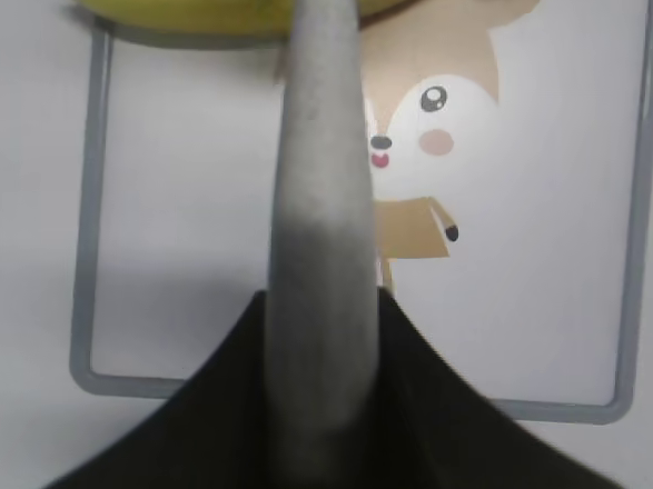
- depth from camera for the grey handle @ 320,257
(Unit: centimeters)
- 9.2cm
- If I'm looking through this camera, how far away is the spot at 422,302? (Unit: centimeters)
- 21.5cm
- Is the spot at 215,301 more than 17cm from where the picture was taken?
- yes
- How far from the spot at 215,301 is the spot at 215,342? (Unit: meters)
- 0.016m
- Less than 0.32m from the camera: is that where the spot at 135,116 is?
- yes
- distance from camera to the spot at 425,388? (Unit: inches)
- 3.2in
